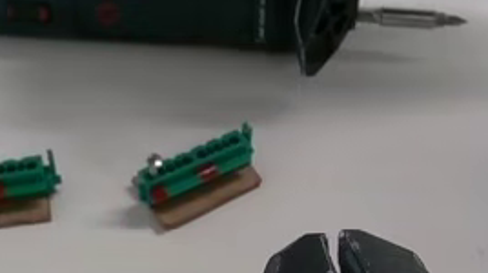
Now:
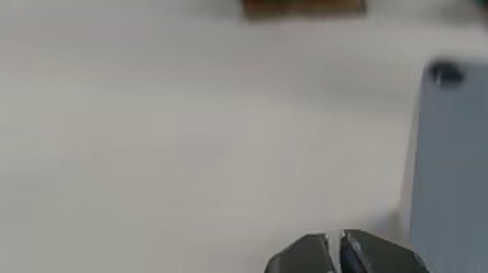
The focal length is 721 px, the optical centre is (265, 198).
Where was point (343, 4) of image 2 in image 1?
[28, 214]
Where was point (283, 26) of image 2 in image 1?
out of view
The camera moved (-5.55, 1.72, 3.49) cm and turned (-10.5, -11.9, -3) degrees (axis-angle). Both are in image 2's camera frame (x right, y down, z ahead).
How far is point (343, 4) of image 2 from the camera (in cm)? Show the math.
Same point in image 1: (28, 214)
Lens distortion: small
Corrected for the turn = (28, 214) rotated by (10.5, 11.9, 3) degrees = (187, 74)
Shift in x = 187 − 343 = -156 px
Pixels from centre = 187 − 265 = -78 px
Depth = (focal length × move right − pixels from centre × move ahead) ÷ shift = (721 × (-5.55) − (-78) × 3.49) ÷ (-156) = (-4001.55 − (-272.22)) ÷ (-156) = -3729.33 ÷ (-156) = 23.9 cm
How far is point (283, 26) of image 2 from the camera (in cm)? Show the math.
Same point in image 1: out of view, so can't triangulate
Depth by eye ≈ 23.6 cm
